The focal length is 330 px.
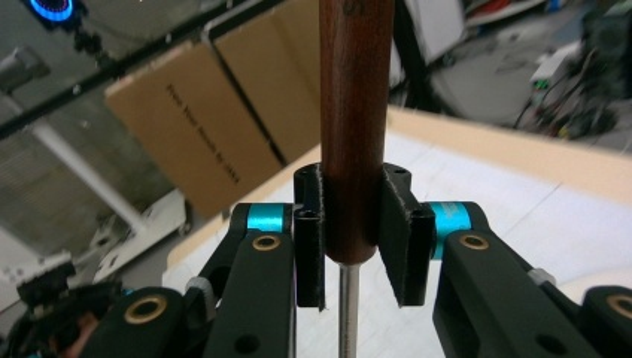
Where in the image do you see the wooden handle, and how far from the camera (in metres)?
[356,127], 0.083 metres

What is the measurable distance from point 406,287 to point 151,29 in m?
2.69

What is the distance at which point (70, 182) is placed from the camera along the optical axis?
94.05 inches

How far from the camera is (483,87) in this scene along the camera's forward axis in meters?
1.91

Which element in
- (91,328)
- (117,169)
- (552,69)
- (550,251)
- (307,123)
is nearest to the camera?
(550,251)

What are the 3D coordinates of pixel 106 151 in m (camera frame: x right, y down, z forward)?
(-1.615, -0.210, 2.487)

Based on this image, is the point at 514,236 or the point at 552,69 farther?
the point at 552,69

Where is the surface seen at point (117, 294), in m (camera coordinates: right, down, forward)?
(-0.256, 0.150, 0.415)

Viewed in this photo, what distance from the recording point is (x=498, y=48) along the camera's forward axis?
7.195 feet

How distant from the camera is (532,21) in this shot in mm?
2257

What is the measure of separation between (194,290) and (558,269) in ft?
1.12

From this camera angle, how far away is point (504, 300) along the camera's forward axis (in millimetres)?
51

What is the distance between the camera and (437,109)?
1.47m

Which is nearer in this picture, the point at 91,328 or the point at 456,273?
the point at 456,273

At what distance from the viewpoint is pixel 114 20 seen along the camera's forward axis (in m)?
2.15

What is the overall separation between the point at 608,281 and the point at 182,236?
7.328 feet

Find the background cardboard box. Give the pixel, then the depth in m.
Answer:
(201, 112), 1.914 m

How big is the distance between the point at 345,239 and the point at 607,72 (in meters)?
1.71

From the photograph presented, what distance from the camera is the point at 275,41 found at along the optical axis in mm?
1899
